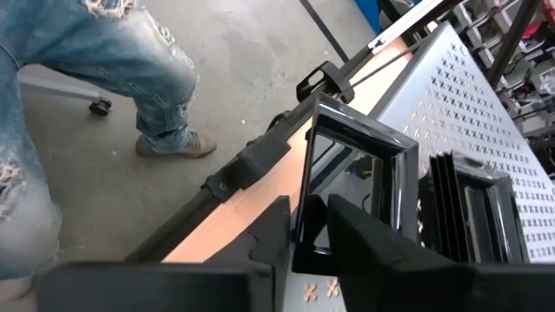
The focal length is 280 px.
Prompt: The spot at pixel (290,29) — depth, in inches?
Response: Looks like 61.9 inches.

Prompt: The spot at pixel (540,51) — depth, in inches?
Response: Looks like 64.2 inches.

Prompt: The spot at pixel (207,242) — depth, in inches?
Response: Looks like 9.1 inches.

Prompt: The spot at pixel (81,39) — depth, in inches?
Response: Looks like 15.5 inches.

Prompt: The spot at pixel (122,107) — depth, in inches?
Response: Looks like 38.6 inches.

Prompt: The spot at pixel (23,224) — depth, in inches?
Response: Looks like 12.5 inches.

